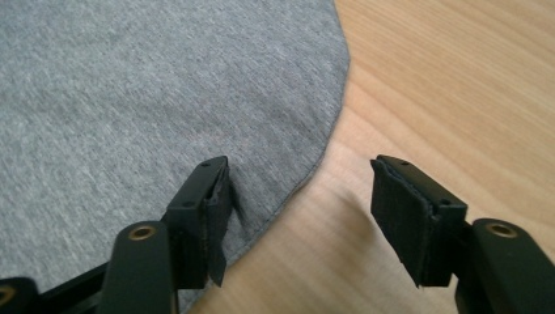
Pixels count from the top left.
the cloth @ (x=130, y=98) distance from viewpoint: 13.2 cm
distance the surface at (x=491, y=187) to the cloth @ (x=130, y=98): 16.4 cm
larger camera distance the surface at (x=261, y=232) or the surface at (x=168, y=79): The surface at (x=168, y=79)
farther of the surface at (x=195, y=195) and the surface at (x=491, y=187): The surface at (x=491, y=187)
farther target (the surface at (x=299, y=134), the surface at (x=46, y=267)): The surface at (x=299, y=134)
